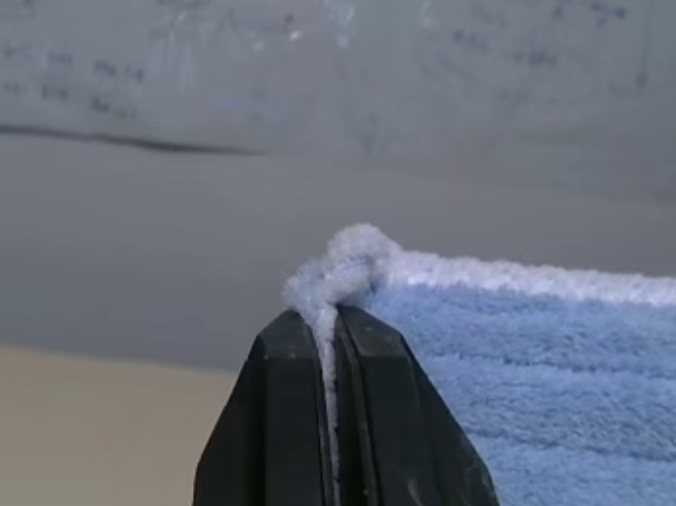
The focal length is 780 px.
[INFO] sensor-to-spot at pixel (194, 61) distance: 1.21 m
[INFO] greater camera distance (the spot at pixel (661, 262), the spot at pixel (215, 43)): the spot at pixel (661, 262)
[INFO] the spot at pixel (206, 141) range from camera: 1.23 m
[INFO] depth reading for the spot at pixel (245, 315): 1.29 m
